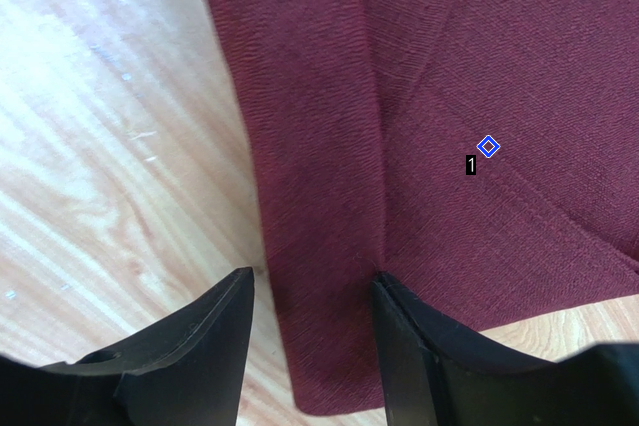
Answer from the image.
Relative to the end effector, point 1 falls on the right.
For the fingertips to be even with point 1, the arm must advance 0.04 m.
